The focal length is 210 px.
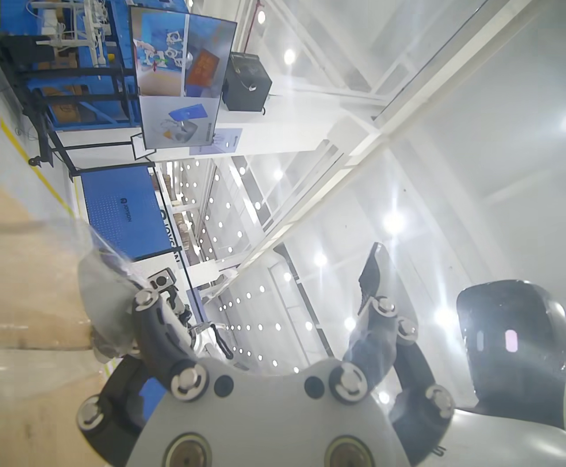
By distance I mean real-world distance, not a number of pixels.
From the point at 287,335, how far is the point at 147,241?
488.1 centimetres

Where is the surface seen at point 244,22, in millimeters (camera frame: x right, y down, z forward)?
(-551, -4611, 4257)

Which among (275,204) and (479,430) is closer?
(479,430)

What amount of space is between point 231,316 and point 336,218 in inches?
193.80

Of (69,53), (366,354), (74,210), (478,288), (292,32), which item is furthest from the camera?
(292,32)

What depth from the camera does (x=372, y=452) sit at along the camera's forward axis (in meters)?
0.047

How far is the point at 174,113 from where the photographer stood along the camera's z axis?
7.253 feet

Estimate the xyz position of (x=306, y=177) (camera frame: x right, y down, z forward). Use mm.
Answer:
(960, -1596, 5602)

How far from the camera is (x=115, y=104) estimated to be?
2215 millimetres

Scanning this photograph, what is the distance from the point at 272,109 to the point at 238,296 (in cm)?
607.8

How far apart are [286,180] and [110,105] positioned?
169.86 inches

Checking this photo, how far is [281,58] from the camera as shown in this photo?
4.382m

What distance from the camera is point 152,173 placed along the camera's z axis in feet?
10.998

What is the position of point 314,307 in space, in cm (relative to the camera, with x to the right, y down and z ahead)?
(131.1, 208.7, 626.0)

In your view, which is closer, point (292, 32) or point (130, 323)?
point (130, 323)

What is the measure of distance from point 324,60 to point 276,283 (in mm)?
5501

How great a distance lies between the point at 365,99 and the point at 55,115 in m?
5.115

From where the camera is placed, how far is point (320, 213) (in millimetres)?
6123

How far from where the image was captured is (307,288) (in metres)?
6.426

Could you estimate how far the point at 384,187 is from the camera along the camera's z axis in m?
4.807

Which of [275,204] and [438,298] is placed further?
[275,204]

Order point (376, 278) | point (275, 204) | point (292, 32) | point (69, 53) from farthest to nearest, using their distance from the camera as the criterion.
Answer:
point (275, 204) → point (292, 32) → point (69, 53) → point (376, 278)

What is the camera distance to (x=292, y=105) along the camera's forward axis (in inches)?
150.56
